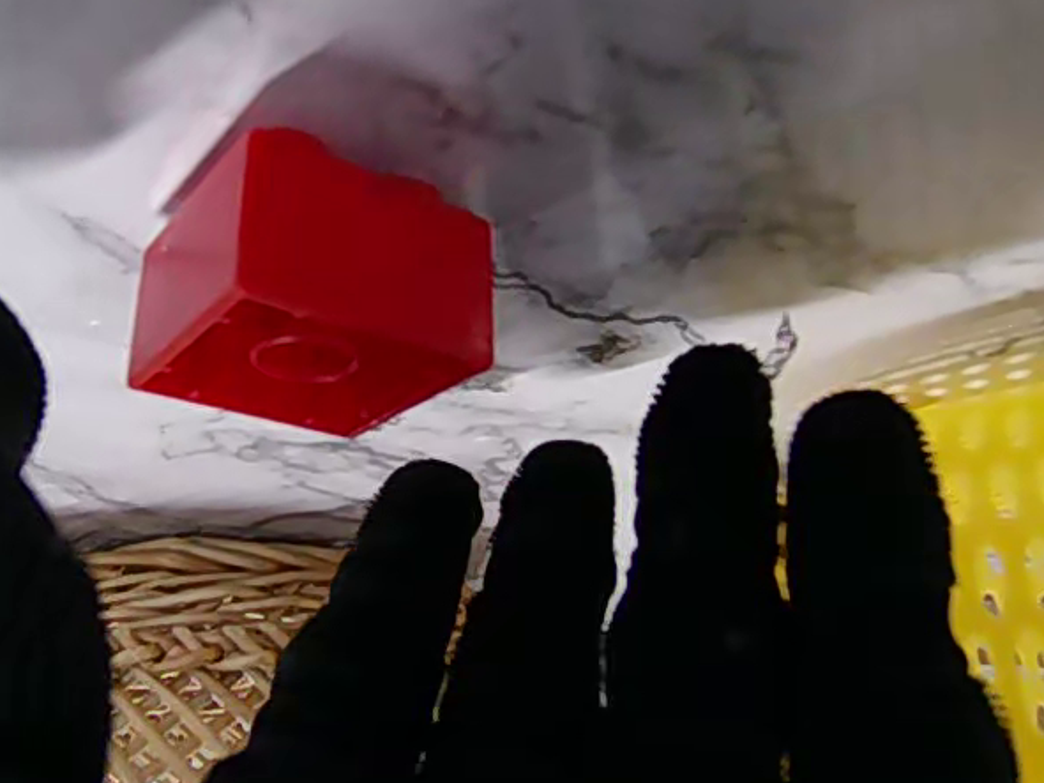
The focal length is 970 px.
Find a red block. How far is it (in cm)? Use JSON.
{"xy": [318, 274], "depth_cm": 10.0}
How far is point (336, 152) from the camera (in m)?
0.110
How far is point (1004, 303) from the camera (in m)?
0.144
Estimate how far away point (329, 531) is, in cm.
27.8
